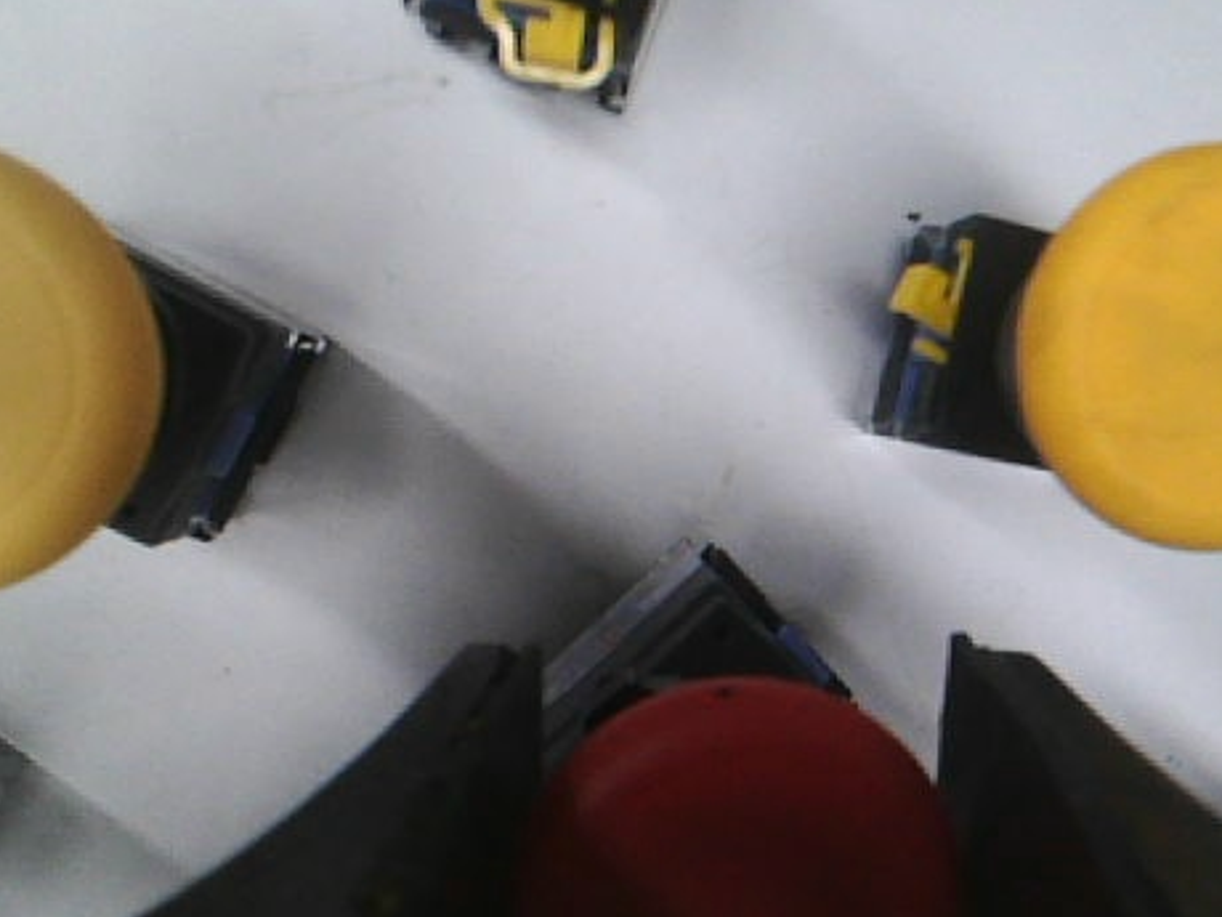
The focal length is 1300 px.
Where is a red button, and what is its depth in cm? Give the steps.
Pixel: (731, 905)
Edge pixels: (519, 905), (955, 905)
Apparent span = 955 - 519 = 436 px
Real span ~ 3.8 cm
Depth = focal length * real span / apparent span = 1300 * 3.8 / 436 = 11.3 cm
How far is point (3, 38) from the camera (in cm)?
17.5
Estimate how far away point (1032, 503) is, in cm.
19.7
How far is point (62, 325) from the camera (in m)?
0.106
